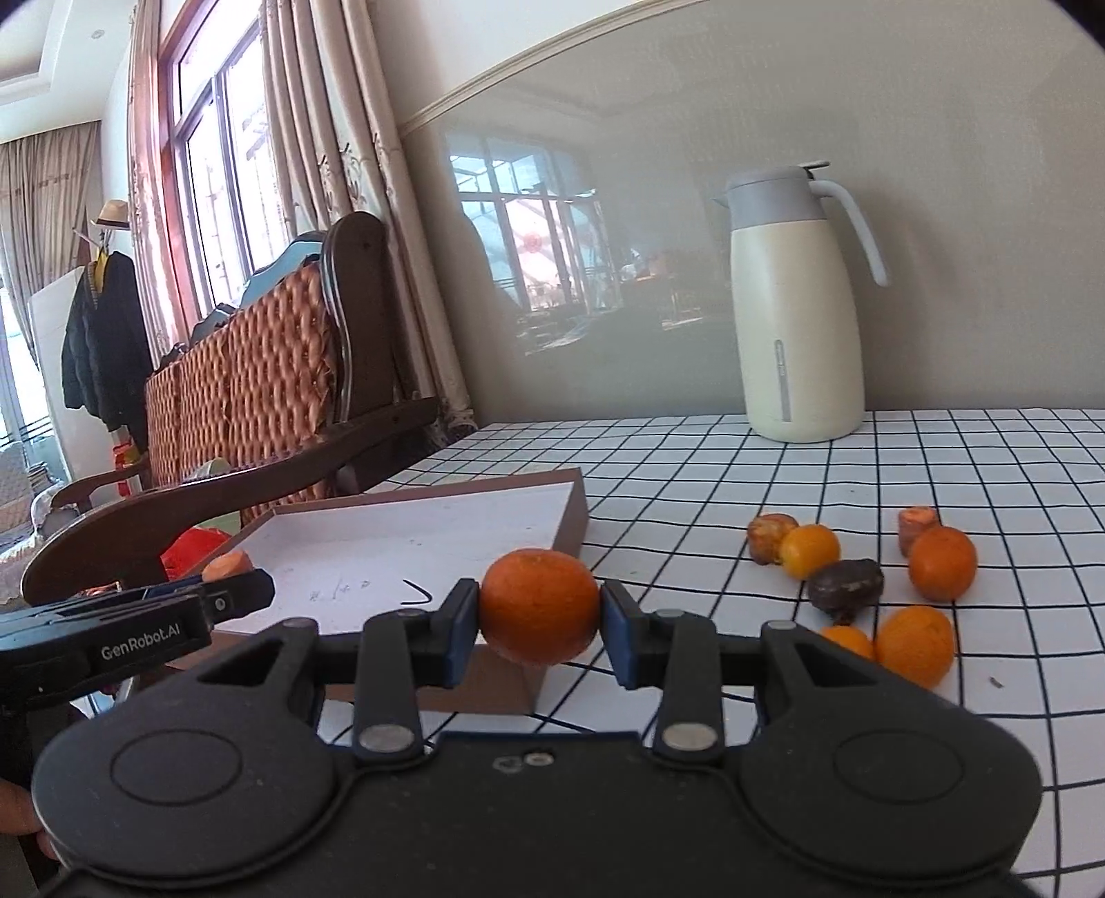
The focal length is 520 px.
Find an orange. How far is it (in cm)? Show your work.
Pixel: (541, 602)
Edge pixels: (539, 548), (539, 666)
Size in the image = 666 - 548 = 118 px
Actual size ≈ 3.0 cm
Depth = focal length * actual size / size in the image = 520 * 3.0 / 118 = 13.2 cm
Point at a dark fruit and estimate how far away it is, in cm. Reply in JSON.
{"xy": [847, 586], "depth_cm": 21.5}
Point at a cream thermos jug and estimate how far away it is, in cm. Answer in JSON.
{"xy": [795, 311], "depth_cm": 41.9}
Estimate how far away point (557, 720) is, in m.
0.22
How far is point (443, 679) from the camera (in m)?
0.09
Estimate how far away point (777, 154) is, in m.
0.47
